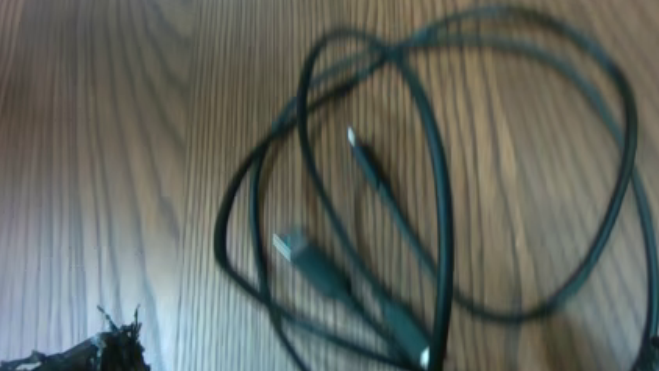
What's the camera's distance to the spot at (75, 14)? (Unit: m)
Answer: 0.332 m
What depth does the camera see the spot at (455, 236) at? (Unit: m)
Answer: 0.218 m
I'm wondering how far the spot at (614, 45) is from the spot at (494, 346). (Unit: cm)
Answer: 14.9 cm
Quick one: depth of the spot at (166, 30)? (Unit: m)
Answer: 0.306 m
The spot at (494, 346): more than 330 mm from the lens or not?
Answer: no
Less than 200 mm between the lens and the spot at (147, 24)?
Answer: no
